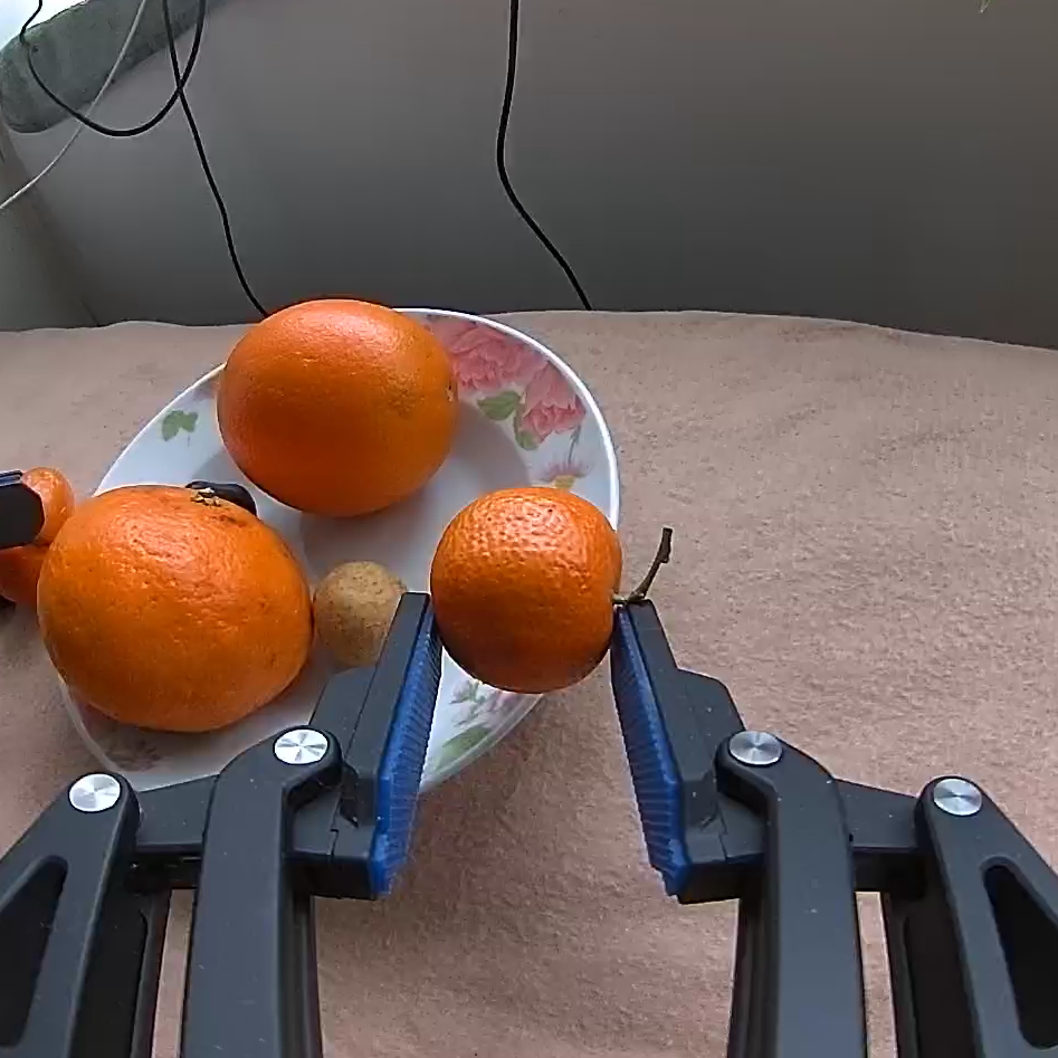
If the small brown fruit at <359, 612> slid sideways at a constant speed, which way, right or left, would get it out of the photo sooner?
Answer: left
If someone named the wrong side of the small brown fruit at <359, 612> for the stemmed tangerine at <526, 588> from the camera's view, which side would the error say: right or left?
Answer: left
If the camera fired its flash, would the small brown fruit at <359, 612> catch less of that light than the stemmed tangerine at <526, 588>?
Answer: yes
